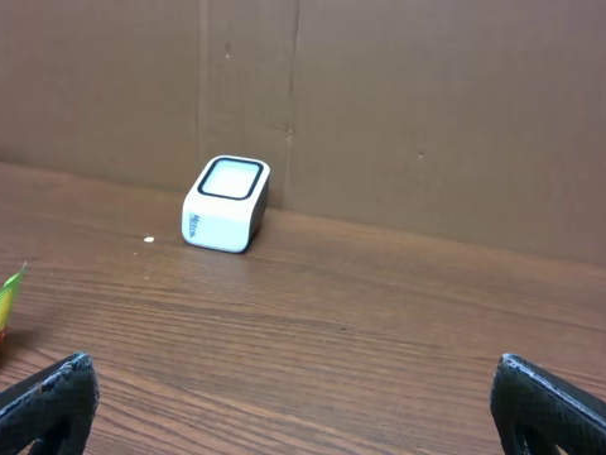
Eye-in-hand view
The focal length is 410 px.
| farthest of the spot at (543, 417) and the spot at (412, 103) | spot at (412, 103) |
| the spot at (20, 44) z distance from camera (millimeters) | 660 |
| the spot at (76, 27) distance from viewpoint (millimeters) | 627 |
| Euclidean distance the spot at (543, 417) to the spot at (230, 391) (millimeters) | 282 |
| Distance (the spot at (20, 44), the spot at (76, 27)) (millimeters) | 118 |
